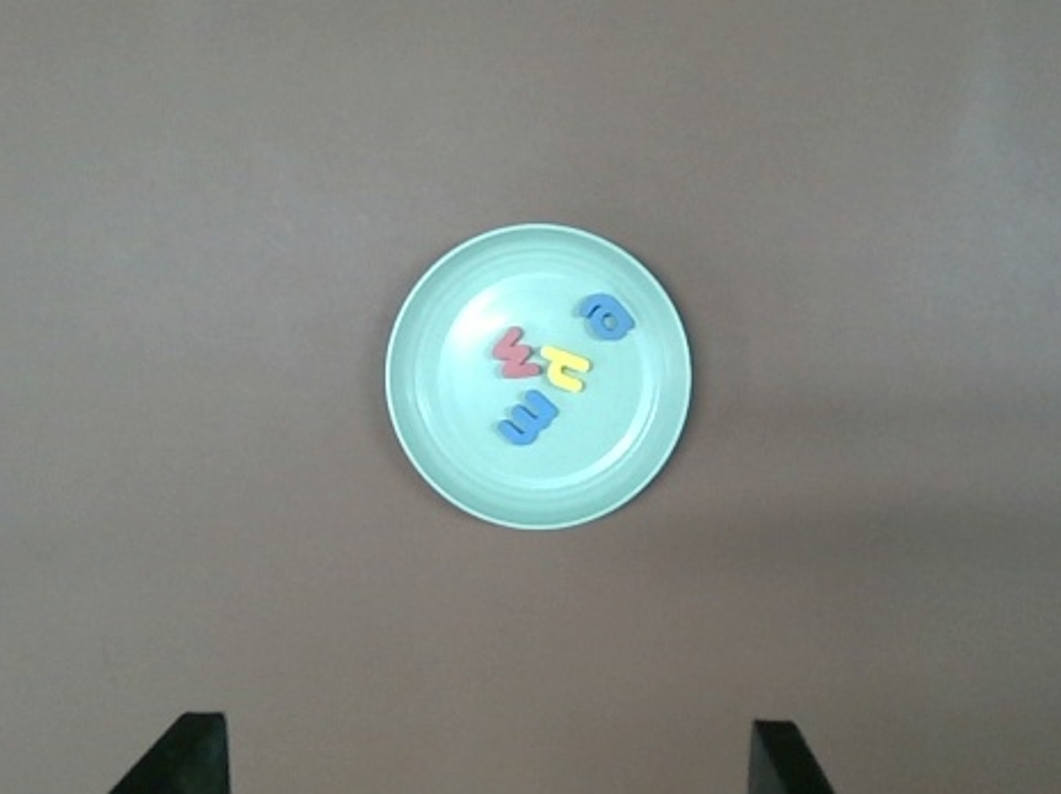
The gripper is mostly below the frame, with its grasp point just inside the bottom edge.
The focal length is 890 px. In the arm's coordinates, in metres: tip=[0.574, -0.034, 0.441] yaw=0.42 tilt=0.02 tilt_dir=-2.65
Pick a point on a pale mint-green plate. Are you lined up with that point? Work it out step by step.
Pale mint-green plate: pixel (523, 475)
Where the gripper would land: (547, 463)
Gap right in the picture ≈ -0.016 m
Gap up in the picture ≈ -0.008 m
Picture right, in the arm's axes = (cos(yaw), sin(yaw)) = (cos(0.42), sin(0.42)) = (0.913, 0.408)
Picture up, in the arm's axes = (-sin(yaw), cos(yaw)) = (-0.408, 0.913)
Move = gap right × picture right + gap up × picture up = -0.016 × (0.913, 0.408) + (-0.008) × (-0.408, 0.913) = (-0.011, -0.014) m
Goal = tip + move = (0.574, -0.034) + (-0.011, -0.014) = (0.563, -0.048) m
Length of the move = √((-0.011)² + (-0.014)²) = 0.018 m
Lined up (within 0.02 m)? 0.018 < 0.02, so yes
